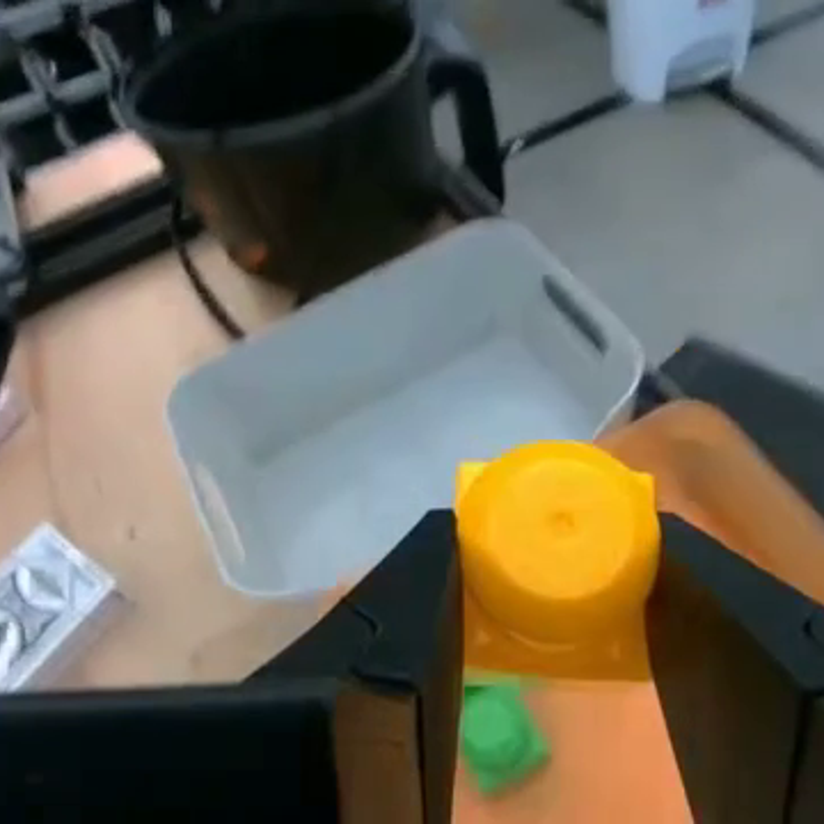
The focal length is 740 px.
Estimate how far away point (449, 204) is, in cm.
47.8
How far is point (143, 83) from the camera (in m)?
0.417
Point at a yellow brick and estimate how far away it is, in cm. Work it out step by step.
Position in the image: (552, 543)
Edge pixels: (558, 442), (558, 678)
Apparent size = 678 - 442 = 236 px
Physical size ≈ 3.0 cm
Distance from the camera = focal length * physical size / apparent size = 740 * 3.0 / 236 = 9.4 cm
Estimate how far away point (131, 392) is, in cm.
46.0
